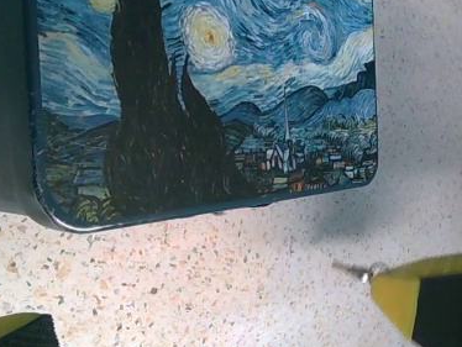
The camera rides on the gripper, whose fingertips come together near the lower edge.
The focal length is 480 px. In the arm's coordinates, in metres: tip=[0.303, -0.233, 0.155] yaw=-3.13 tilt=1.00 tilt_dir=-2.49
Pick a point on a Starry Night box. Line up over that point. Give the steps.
Starry Night box: pixel (164, 40)
Where the gripper would land: (4, 266)
Offset right in the image ≈ 0.018 m
Offset up in the image ≈ 0.078 m
Image right, in the arm's axes = (cos(yaw), sin(yaw)) = (cos(-3.13), sin(-3.13)) = (-1.000, -0.012)
Image up, in the arm's axes = (-sin(yaw), cos(yaw)) = (0.012, -1.000)
Move = offset right × image right + offset up × image up = 0.018 × (-1.000, -0.012) + 0.078 × (0.012, -1.000) = (-0.017, -0.078) m
Target = tip + move = (0.303, -0.233) + (-0.017, -0.078) = (0.286, -0.311) m
Length of the move = √((-0.017)² + (-0.078)²) = 0.080 m
Already lined up (within 0.02 m)? 0.080 ≥ 0.02, so no
